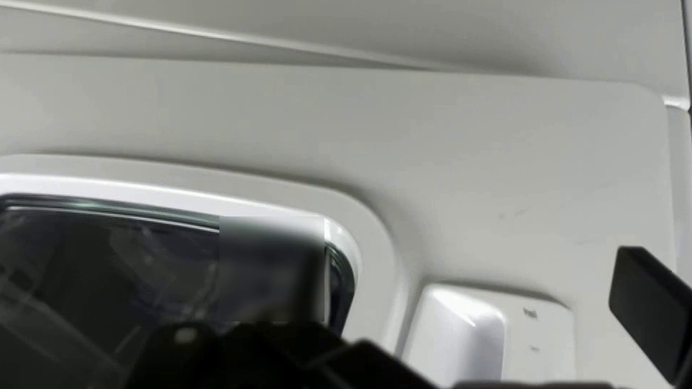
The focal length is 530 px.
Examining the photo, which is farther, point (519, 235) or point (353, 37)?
point (353, 37)

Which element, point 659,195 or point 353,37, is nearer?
point 659,195

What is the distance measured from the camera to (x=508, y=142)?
1.294 ft

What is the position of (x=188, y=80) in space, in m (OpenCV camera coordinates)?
(-0.136, -0.099, 0.465)

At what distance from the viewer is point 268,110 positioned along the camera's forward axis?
435mm

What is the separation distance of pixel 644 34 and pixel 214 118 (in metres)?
0.383

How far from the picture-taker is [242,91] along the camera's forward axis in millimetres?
452

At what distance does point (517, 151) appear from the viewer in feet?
1.279

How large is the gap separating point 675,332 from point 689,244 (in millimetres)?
269

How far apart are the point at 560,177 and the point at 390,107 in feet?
0.465

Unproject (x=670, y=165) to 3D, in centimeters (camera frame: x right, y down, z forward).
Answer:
(24.2, -2.1, 38.4)

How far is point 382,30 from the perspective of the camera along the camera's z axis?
1.639ft

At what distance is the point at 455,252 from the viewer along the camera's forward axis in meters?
0.348

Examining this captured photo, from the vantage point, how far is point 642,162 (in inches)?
14.84

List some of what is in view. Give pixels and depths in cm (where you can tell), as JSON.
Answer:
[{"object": "door", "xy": [494, 141], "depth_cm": 39.7}, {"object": "handle", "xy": [458, 335]}]

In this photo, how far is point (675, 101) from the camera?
41.5 cm

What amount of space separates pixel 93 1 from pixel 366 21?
0.928 feet
